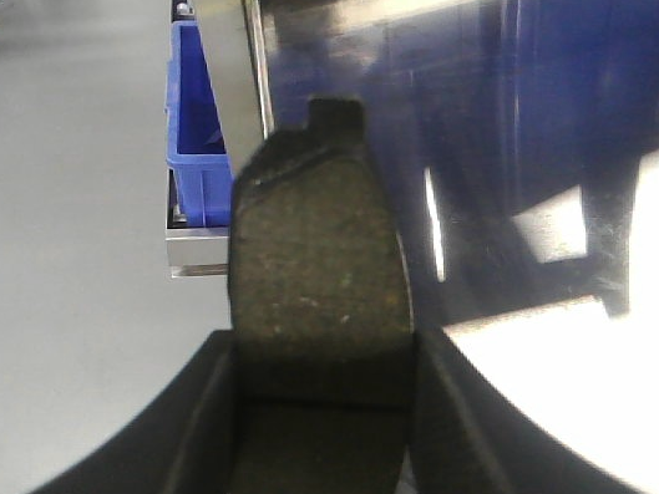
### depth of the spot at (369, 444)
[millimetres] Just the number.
121

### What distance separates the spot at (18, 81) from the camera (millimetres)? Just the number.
1701

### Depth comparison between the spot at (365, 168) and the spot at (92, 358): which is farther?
spot at (92, 358)

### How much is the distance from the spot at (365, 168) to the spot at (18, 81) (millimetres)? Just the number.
1873

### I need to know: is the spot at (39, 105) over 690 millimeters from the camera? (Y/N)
Y

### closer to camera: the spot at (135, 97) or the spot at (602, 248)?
spot at (602, 248)

